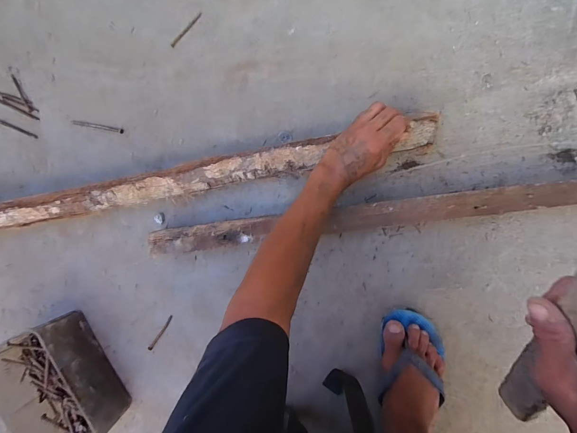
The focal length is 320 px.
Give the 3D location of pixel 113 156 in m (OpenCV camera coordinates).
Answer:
(-0.311, -0.106, 0.561)

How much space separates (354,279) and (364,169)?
192mm

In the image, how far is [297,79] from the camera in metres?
0.52

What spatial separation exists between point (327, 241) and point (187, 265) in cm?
24.7

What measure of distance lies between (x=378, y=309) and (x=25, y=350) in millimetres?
615

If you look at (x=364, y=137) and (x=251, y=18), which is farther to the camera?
(x=251, y=18)

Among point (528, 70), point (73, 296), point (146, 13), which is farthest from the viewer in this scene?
point (73, 296)

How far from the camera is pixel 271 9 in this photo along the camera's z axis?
1.687 ft

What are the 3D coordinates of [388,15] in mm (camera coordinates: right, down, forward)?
(157, -317, 502)

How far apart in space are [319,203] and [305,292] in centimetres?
19.0

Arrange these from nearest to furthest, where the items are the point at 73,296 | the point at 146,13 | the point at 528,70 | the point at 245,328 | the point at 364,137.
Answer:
the point at 245,328
the point at 364,137
the point at 528,70
the point at 146,13
the point at 73,296

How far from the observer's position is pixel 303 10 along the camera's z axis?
510 mm

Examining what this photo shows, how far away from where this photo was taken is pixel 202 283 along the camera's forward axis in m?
0.56

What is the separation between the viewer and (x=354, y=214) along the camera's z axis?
1.565 feet

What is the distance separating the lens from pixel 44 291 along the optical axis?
59.0 cm

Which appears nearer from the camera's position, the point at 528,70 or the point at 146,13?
the point at 528,70

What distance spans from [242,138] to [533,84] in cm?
45.8

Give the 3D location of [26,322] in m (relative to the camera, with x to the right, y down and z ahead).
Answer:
(-0.498, 0.201, 0.597)

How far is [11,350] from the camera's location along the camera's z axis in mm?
536

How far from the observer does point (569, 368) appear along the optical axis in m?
0.22

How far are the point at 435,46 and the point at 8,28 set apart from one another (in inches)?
29.78

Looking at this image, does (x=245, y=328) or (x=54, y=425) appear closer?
(x=245, y=328)

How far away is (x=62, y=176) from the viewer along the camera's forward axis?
0.57 metres
